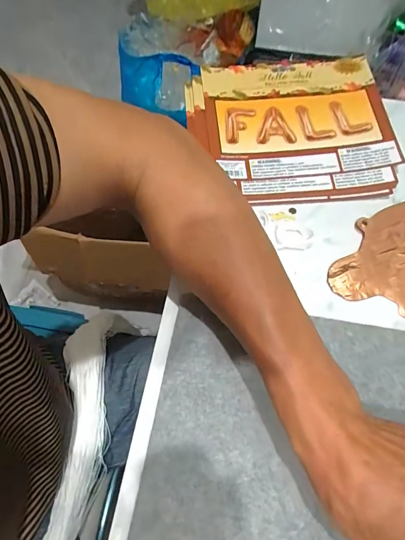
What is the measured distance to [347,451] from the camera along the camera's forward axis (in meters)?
0.199

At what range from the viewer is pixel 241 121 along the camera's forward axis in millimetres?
394

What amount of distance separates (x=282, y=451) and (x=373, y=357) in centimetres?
10.6

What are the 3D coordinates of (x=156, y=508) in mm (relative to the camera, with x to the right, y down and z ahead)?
(-32, 170, 245)

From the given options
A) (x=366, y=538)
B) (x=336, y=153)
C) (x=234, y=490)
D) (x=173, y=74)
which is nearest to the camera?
(x=366, y=538)

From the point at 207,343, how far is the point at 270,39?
875mm

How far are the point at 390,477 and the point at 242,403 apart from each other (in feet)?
0.364

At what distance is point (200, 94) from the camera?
40.3cm

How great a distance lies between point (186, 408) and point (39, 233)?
1.793 ft

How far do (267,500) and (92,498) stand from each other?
28.6 centimetres

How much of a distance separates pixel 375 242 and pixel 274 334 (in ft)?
0.567

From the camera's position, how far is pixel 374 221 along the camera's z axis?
0.344m

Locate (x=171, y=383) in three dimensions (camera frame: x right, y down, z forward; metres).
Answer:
(-0.025, 0.091, 0.282)

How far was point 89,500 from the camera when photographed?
1.397 ft

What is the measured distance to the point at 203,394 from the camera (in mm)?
278

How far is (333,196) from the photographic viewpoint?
0.359 meters

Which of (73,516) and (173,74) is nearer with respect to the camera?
(73,516)

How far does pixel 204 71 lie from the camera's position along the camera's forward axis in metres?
0.414

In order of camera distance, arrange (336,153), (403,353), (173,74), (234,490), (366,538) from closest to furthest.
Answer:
1. (366,538)
2. (234,490)
3. (403,353)
4. (336,153)
5. (173,74)

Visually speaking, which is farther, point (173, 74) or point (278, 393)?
point (173, 74)

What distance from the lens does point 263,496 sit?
0.245m

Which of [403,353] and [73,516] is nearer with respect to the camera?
[403,353]

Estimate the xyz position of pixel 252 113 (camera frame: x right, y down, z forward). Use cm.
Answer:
(5.4, -16.9, 39.9)
